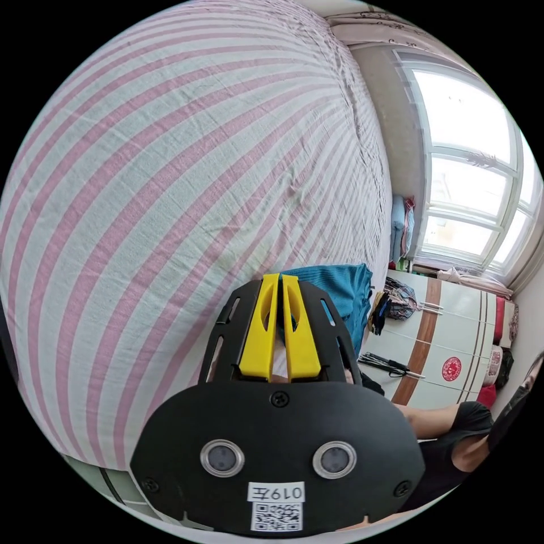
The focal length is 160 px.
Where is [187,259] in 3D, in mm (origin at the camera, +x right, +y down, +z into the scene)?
(-77, -14, 128)

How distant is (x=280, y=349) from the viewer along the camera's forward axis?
28.9 cm

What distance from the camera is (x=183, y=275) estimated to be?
0.129m

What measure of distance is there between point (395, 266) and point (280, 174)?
3.033 meters

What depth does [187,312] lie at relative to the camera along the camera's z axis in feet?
0.462

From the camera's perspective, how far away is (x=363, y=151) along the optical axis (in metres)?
0.481

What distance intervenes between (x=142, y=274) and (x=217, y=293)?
0.080 metres

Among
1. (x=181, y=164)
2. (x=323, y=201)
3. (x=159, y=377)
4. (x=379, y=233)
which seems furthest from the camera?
(x=379, y=233)

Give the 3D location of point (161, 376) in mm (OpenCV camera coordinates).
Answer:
(-122, 109, 125)

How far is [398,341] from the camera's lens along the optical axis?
1850mm

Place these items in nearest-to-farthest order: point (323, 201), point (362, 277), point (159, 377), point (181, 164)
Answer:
point (181, 164)
point (159, 377)
point (323, 201)
point (362, 277)

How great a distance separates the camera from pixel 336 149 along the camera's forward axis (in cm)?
30.0

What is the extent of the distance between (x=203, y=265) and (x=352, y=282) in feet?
1.863

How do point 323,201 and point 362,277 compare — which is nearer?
point 323,201

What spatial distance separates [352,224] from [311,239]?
27.6 cm

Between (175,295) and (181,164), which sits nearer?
(181,164)

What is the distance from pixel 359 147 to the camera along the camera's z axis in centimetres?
43.9

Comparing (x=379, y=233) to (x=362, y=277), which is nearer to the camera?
(x=362, y=277)

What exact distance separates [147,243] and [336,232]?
374 millimetres

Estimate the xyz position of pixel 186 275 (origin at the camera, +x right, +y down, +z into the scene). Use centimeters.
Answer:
(-8.0, 0.0, 13.2)

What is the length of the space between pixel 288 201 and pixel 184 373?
26.2cm

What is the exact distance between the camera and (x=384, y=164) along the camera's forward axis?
2.989 feet

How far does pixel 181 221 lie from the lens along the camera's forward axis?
11.4 centimetres
